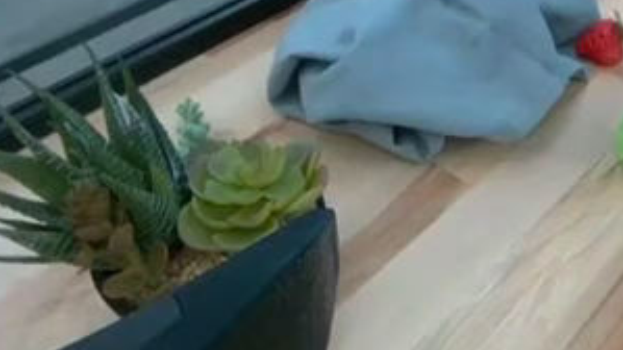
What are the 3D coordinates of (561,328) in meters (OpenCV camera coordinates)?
(0.123, 0.076, 0.324)

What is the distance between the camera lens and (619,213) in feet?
1.199

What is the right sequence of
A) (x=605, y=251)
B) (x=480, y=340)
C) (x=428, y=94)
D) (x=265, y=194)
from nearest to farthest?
(x=265, y=194) → (x=480, y=340) → (x=605, y=251) → (x=428, y=94)

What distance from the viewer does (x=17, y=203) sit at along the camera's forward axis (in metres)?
0.305

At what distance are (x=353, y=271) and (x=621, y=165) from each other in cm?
17.8

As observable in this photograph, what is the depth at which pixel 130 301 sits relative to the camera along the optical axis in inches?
11.69

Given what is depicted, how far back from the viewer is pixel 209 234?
0.989ft

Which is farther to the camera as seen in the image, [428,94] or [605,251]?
[428,94]

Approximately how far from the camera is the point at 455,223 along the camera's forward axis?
37.7cm

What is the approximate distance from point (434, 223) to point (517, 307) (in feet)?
0.224

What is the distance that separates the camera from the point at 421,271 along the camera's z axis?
14.11 inches

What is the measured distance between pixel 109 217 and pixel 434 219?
0.176 m

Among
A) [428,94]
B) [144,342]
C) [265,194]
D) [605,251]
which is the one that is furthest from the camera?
[428,94]

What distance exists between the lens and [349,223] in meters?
0.387

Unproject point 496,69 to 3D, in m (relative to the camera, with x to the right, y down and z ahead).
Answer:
(0.114, -0.065, 0.402)

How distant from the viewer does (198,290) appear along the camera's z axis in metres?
0.081

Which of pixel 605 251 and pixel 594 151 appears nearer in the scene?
pixel 605 251

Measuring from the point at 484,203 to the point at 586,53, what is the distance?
0.524 ft

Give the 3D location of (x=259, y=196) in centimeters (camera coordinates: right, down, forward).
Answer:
(-2.1, 0.9, 30.3)

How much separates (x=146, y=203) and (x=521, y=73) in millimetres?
234

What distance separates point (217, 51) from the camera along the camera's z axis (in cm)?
51.0

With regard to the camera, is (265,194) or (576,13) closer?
(265,194)

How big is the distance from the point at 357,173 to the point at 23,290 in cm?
18.3
